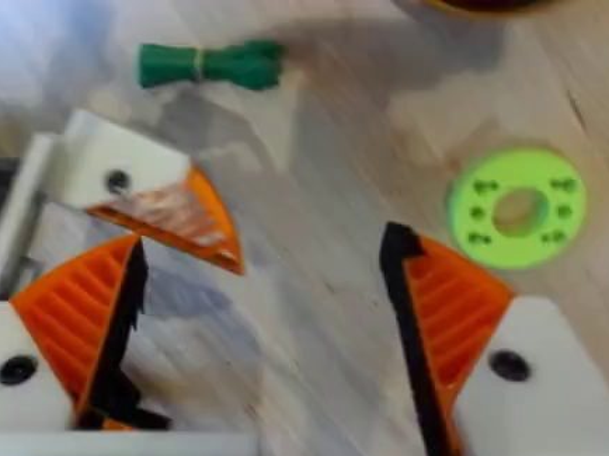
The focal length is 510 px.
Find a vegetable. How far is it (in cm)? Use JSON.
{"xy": [209, 63], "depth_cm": 34.2}
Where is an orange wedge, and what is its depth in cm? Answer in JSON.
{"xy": [188, 223], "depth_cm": 23.1}
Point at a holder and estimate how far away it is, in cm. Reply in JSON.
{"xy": [474, 218], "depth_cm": 37.1}
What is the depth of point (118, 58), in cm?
37.2
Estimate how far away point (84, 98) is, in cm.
38.3
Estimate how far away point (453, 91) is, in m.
0.359
